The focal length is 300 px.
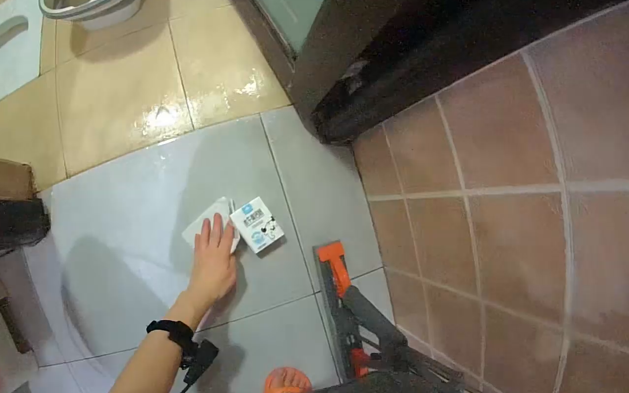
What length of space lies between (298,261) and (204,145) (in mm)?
293

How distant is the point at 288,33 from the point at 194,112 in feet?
0.80

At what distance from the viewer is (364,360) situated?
0.53m

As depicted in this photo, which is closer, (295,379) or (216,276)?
(216,276)

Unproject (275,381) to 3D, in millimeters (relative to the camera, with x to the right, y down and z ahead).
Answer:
(-72, 381, 539)

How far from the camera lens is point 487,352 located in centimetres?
34.8

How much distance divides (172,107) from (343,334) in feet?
1.88

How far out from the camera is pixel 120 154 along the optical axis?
1.682 ft

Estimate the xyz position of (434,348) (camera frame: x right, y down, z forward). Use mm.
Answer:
(239, 281, 494)

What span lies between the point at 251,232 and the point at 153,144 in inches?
10.50

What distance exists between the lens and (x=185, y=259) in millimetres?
529

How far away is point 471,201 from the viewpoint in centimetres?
34.6

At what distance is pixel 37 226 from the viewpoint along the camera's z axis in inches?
17.37

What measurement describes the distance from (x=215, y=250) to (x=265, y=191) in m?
0.15

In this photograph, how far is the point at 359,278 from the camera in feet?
2.17

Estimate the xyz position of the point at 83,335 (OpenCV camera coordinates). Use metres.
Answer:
(-0.481, 0.287, 0.448)

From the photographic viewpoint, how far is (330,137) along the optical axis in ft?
1.93

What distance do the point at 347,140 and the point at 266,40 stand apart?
0.26 metres

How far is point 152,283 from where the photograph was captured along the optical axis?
0.51 m
